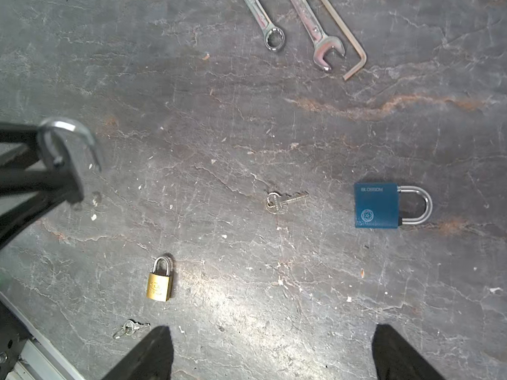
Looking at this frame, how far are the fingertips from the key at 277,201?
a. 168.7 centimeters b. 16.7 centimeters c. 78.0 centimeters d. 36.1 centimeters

b

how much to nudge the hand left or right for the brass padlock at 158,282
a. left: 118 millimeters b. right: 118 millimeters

a

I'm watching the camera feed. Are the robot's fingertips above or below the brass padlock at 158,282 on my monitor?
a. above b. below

b

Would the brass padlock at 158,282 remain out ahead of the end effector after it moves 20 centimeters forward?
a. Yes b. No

b

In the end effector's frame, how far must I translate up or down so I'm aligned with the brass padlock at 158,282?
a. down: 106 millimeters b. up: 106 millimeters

a

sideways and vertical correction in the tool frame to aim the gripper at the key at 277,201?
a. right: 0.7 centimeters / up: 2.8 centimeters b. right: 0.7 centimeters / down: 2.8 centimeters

b

